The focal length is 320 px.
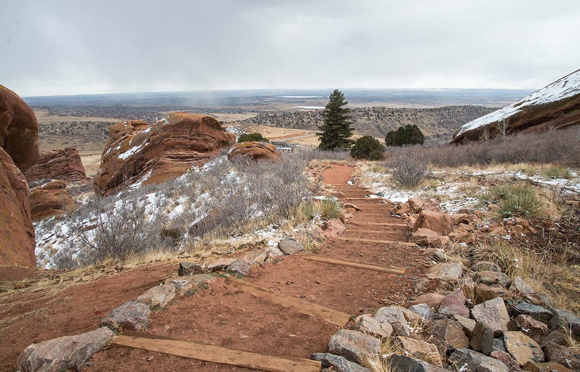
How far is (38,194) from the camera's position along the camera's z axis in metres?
17.3

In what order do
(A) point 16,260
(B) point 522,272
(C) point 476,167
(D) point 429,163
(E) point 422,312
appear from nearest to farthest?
(E) point 422,312
(B) point 522,272
(A) point 16,260
(C) point 476,167
(D) point 429,163

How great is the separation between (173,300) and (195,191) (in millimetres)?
9779

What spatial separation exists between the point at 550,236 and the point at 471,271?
5.94ft

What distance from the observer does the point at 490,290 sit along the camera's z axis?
10.3 feet

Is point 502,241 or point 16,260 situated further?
point 16,260

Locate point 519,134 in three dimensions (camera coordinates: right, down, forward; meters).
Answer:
(11.16, -2.49, 15.30)

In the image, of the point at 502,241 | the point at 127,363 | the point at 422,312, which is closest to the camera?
the point at 127,363

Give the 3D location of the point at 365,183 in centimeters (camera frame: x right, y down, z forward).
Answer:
(285, -11, 1195)

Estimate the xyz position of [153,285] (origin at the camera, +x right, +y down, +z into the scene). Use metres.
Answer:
(-1.61, 1.17, 3.71)

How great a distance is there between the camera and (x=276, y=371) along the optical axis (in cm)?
221

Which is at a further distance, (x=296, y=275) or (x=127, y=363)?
(x=296, y=275)

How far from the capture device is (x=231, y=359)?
2340mm

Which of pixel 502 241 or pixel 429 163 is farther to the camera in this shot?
pixel 429 163

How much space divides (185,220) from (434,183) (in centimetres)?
728

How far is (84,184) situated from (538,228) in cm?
3384

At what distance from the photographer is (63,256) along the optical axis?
336 inches

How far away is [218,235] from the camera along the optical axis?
259 inches

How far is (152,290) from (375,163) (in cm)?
1693

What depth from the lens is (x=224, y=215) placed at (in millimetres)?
7266

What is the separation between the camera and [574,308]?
2.99 m

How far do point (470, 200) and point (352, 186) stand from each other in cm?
464

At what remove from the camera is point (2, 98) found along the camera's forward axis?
25.2 ft
